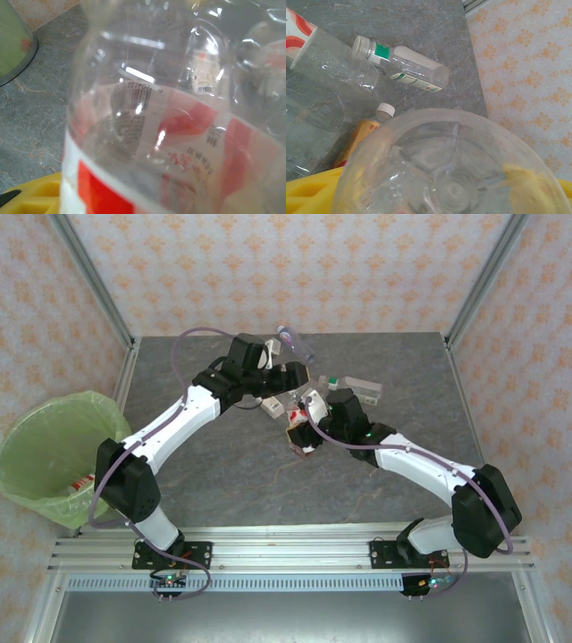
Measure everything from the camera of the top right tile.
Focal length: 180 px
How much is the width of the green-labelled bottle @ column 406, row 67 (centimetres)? 6.5 centimetres
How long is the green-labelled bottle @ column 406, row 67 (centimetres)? 20.5 centimetres
